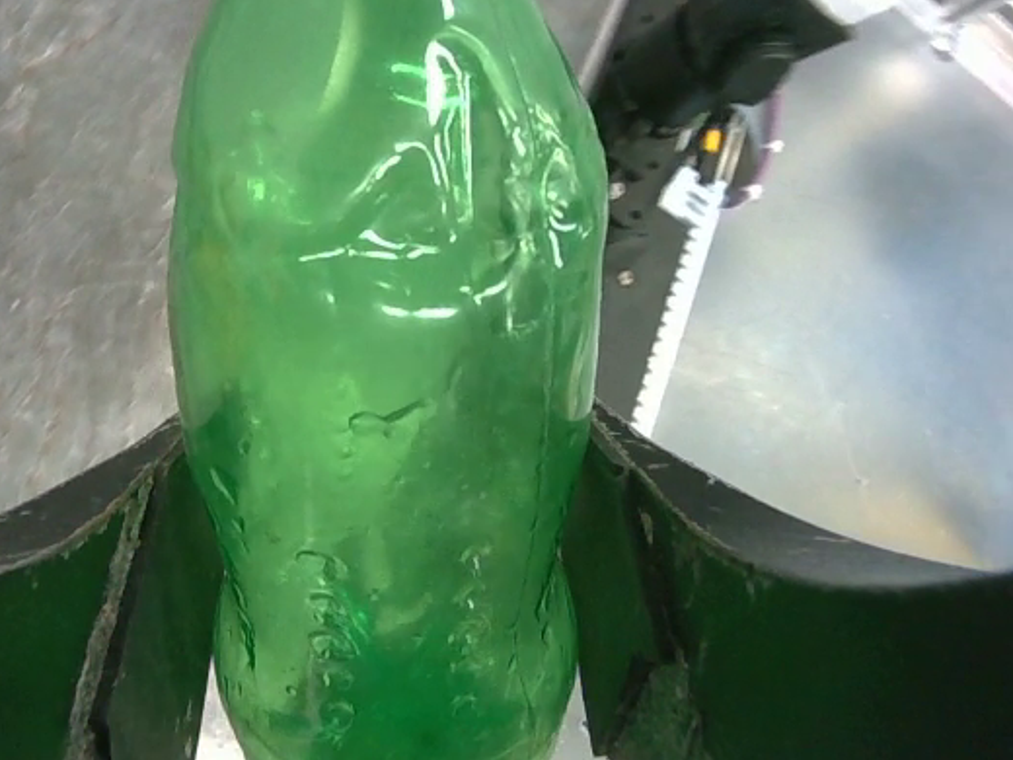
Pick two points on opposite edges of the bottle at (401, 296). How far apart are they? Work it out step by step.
Actual size ~ 5.9 cm
Opposite edges: (170, 296), (599, 296)
Size in the image = 599 - 170 = 429 px
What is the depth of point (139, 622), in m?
0.080
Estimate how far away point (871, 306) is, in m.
0.548
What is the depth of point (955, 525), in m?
0.533
